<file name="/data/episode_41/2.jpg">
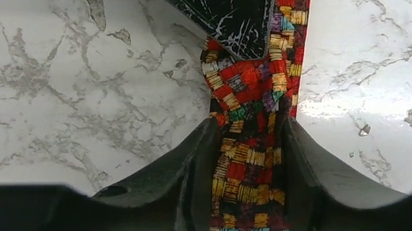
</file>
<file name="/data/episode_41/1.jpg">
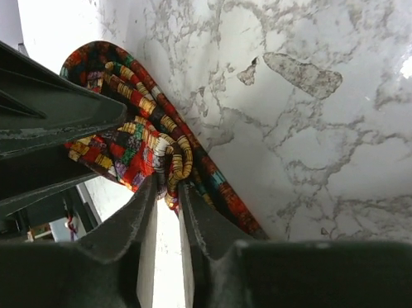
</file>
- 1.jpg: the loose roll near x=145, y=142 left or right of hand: left
